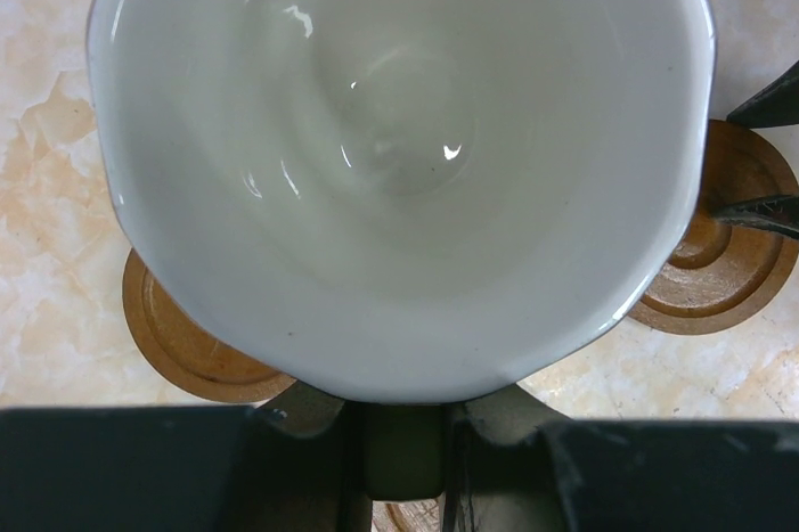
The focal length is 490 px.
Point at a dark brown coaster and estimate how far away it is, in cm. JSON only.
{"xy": [723, 276], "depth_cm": 25.2}
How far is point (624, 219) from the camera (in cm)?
7.2
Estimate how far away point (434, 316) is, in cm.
8.0
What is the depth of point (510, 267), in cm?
8.1
